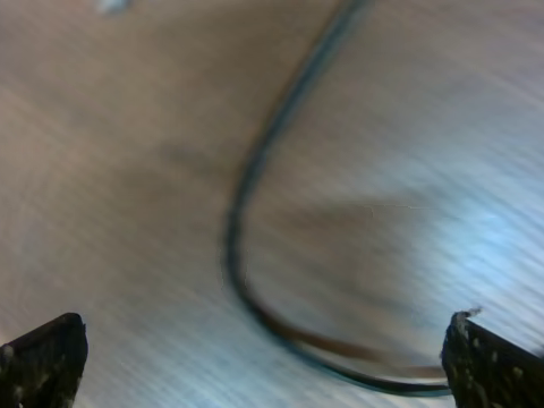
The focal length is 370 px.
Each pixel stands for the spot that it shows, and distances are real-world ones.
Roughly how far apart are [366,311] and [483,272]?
45 millimetres

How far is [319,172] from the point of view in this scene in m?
0.14

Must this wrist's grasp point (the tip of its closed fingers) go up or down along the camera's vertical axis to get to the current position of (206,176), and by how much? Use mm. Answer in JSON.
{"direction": "up", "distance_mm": 45}

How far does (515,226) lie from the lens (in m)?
0.13

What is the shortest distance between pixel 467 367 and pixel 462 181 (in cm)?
7.4

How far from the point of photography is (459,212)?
13.6 cm

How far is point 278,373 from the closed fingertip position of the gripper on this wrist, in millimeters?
67

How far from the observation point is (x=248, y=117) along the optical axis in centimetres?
14.5

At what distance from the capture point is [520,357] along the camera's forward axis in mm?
71

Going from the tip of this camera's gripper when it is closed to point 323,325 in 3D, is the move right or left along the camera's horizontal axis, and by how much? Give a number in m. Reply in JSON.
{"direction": "right", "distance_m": 0.023}

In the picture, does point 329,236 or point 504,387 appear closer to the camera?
point 504,387

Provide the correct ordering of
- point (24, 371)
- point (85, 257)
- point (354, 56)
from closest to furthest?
point (24, 371), point (354, 56), point (85, 257)

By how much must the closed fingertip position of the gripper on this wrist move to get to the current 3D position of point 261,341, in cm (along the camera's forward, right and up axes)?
(5.6, -0.2, -2.3)

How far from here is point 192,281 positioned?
15.4cm

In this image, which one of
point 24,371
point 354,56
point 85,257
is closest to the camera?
point 24,371

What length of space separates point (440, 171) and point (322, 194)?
0.144 ft

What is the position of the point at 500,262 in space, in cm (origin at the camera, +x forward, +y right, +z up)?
(13.5, 8.4, -2.1)

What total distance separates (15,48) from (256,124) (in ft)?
0.37

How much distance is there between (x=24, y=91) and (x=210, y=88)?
3.33 inches

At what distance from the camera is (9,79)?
15.9 centimetres

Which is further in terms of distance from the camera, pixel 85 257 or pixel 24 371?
pixel 85 257

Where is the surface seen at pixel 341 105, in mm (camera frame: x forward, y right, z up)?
(140, 26, 37)

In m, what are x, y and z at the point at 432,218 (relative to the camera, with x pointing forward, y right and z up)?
(0.138, 0.060, -0.005)

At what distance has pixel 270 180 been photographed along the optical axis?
14.6 cm

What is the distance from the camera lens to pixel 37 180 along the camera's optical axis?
0.16 meters

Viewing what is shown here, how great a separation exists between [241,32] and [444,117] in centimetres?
8.3

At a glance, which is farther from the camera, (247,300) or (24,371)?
(247,300)
